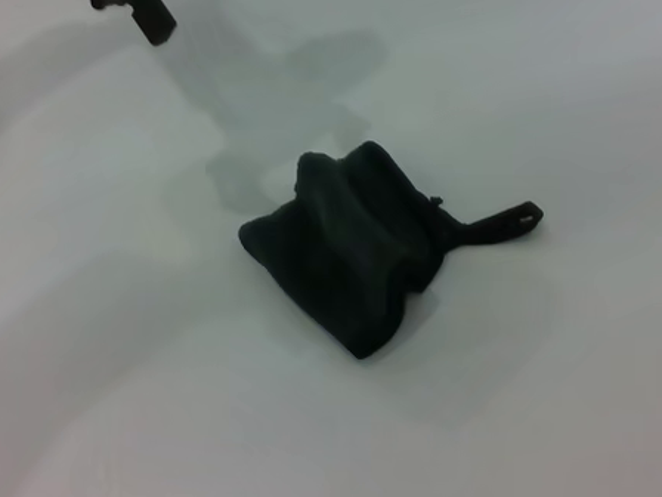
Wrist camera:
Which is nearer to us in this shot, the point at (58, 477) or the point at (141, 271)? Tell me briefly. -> The point at (58, 477), by the look of it.
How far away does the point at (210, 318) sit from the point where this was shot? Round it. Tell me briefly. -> Roughly 44 cm.
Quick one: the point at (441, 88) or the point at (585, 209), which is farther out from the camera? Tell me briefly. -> The point at (441, 88).
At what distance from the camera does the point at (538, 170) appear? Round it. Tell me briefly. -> 50 cm, roughly.
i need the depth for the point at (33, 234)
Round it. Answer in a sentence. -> Its depth is about 49 cm.
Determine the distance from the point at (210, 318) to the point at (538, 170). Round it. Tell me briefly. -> About 20 cm apart.
